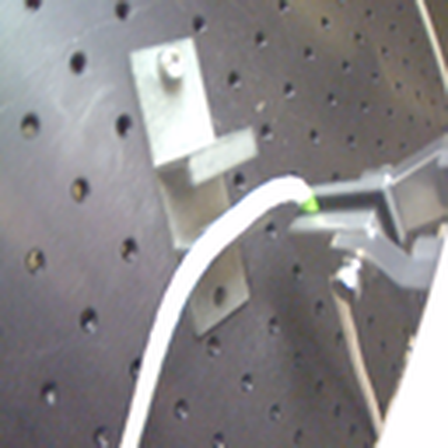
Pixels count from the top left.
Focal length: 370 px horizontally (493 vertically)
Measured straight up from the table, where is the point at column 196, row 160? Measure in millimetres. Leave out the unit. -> 28
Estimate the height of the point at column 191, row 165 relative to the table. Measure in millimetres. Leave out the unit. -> 28
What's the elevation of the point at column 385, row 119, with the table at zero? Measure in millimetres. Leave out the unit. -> 0
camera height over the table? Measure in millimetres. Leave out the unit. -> 127
